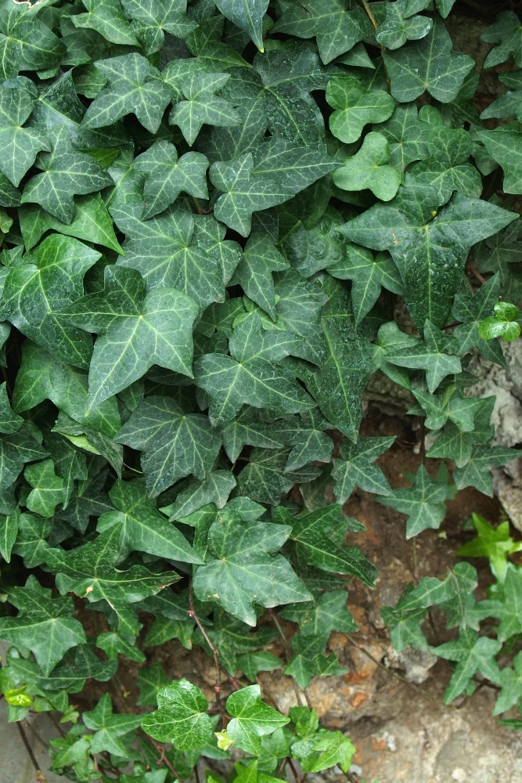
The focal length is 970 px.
- the light green leaf seen at (133,330) z-depth (millimetres): 481
- the twig seen at (214,653) distance from the ivy leaf seen at (427,243) (millimetres): 253
- viewer distance to the surface at (265,453) (millimetres): 534
- the twig seen at (214,653) camera distance (millimetres): 543
- real distance the surface at (265,453) to the surface at (315,57) (millimetres): 212
- measured distance the light green leaf seen at (133,330) to the surface at (333,545) (millimetres): 163
- sensor-to-ivy leaf seen at (427,243) distance (millimetres): 517
